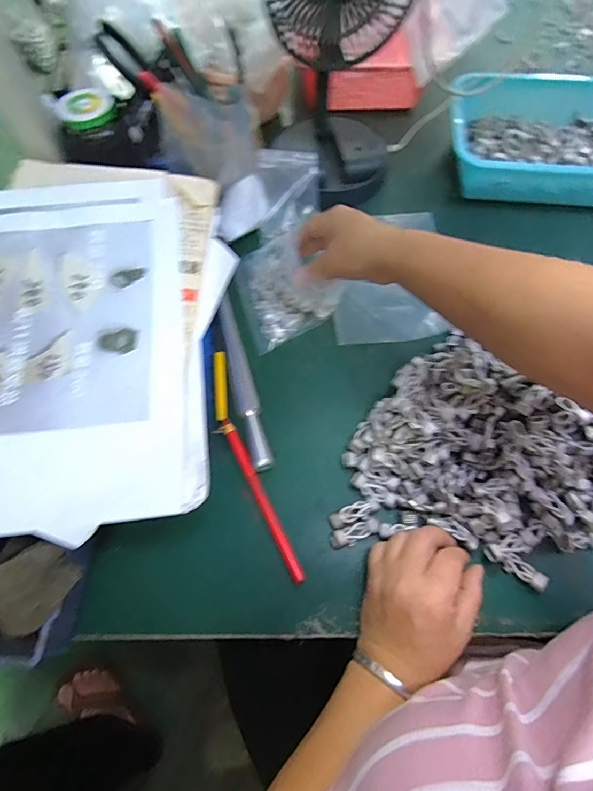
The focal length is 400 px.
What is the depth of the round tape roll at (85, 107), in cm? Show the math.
Edges: (54, 110), (117, 110)
True span ≈ 6.1 cm
Span in pixels = 117 − 54 = 63 px
Depth = focal length × true span / span in pixels = 400 × 6.1 / 63 = 38.7 cm
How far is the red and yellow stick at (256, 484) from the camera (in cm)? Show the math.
Edges: (214, 353), (297, 583)
True span ≈ 24.6 cm
Span in pixels = √((297 − 214)² + (583 − 353)²) = 245 px
Depth = focal length × true span / span in pixels = 400 × 24.6 / 245 = 40.2 cm
